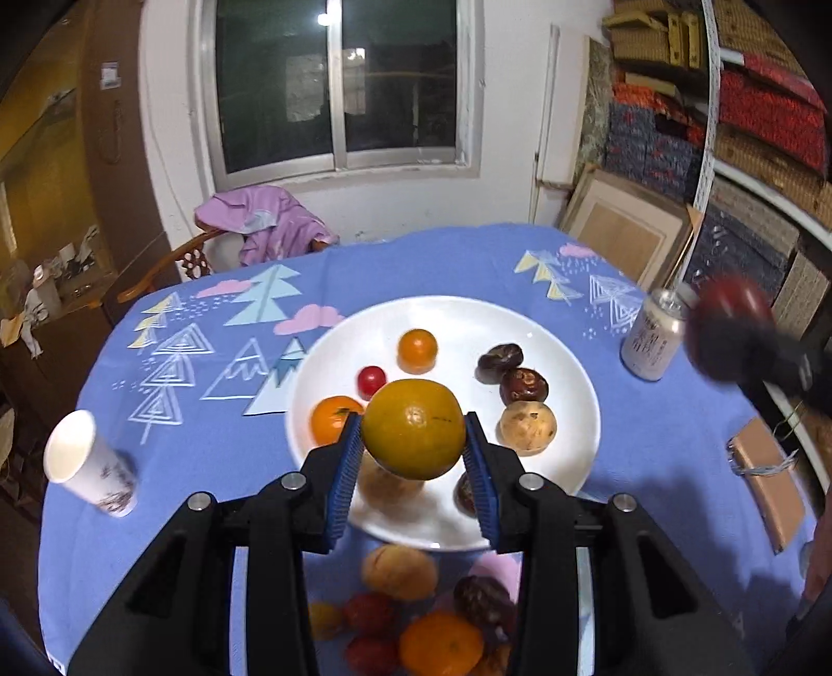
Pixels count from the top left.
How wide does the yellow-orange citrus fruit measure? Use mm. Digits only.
35

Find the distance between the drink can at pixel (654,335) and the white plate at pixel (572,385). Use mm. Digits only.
117

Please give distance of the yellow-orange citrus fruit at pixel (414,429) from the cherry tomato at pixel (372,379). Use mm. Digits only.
174

